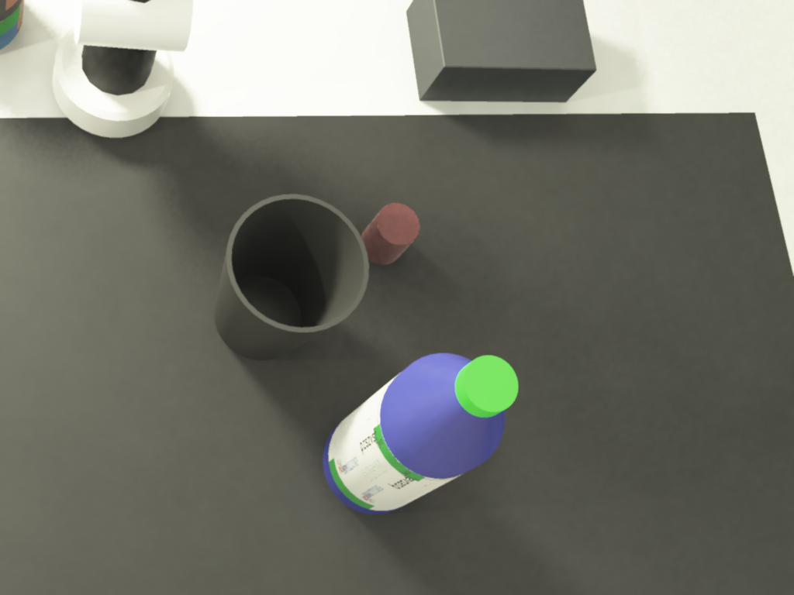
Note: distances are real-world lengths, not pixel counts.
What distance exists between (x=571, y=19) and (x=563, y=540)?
1.224 feet

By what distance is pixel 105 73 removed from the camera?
0.85m

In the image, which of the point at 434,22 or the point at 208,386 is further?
the point at 434,22

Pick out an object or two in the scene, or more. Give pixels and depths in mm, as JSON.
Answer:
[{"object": "bottle", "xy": [419, 431], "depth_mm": 736}, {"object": "cylinder", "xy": [390, 233], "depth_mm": 905}]

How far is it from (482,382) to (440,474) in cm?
8.2

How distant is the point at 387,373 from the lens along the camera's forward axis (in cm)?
91.8

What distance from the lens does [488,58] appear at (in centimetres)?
95.3

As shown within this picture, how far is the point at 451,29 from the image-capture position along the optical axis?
95.1 cm

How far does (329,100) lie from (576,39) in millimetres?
185

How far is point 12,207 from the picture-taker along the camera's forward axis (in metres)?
0.87

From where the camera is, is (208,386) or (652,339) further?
(652,339)

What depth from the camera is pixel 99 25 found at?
0.78 metres

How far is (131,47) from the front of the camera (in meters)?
0.81

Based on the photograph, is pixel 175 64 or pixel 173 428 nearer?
pixel 173 428

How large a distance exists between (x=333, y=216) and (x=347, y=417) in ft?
0.43

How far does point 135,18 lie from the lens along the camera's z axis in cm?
78.7

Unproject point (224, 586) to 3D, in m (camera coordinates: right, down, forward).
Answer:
(-0.107, 0.180, 0.841)

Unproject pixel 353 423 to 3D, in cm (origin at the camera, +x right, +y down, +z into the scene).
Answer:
(-2.6, 7.7, 82.5)
